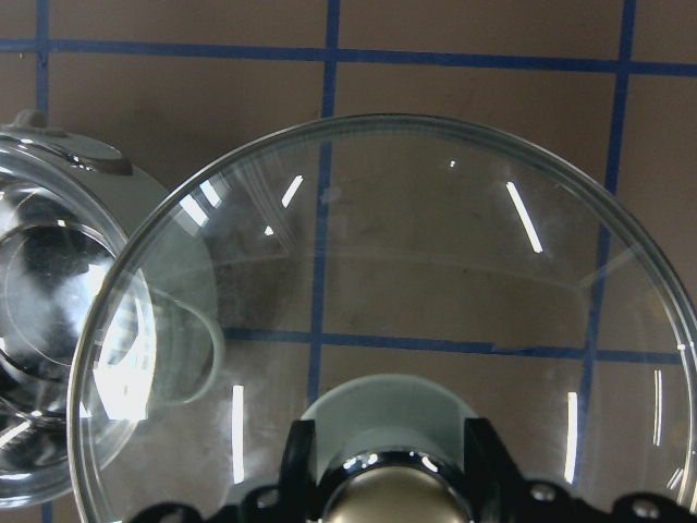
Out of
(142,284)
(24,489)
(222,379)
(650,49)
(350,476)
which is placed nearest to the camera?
(350,476)

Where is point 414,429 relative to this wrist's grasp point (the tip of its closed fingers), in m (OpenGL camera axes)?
(0.006, 0.010, 0.014)

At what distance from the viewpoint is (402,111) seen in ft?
1.36

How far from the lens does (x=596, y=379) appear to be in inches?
15.59

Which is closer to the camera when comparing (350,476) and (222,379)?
(350,476)

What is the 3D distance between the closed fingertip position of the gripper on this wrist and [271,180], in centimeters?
11.4

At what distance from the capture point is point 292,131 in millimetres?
191

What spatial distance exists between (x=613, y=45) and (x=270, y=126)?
0.935ft

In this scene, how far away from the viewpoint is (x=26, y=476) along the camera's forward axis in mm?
338

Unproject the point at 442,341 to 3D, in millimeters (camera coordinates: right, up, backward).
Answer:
(76, -73, -439)

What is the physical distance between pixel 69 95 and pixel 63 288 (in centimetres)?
16.2

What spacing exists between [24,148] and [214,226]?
171 mm

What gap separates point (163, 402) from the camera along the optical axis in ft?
0.74

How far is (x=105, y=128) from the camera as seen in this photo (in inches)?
16.67

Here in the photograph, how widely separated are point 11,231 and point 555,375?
17.72 inches

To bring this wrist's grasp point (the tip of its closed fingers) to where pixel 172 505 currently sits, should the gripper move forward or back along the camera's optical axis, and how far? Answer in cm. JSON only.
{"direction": "back", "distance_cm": 5.6}

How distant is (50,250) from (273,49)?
242 mm

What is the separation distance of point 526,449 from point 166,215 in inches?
14.85

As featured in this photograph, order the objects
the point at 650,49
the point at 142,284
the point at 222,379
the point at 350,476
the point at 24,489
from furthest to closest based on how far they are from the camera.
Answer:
the point at 650,49 → the point at 24,489 → the point at 222,379 → the point at 142,284 → the point at 350,476

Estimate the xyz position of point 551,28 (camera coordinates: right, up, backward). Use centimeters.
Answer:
(15.8, 18.4, -40.2)

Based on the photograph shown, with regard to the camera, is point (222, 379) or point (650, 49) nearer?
point (222, 379)

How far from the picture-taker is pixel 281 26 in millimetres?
409

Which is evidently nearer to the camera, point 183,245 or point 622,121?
point 183,245

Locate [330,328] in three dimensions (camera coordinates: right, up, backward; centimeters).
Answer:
(-1.9, -5.5, -39.2)

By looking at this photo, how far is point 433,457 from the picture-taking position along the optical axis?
0.438ft

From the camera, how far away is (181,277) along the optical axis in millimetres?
215

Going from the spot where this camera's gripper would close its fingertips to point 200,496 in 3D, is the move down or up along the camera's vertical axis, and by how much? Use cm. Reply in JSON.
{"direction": "down", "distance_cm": 5.0}
